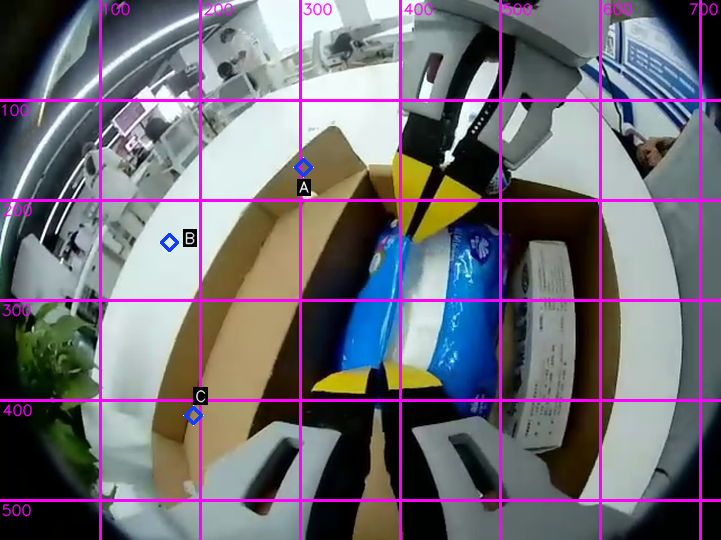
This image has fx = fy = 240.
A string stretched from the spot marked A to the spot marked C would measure 10.2 inches.
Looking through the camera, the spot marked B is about 14.4 inches away.
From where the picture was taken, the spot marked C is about 5.7 inches away.
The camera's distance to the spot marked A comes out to 6.9 inches.
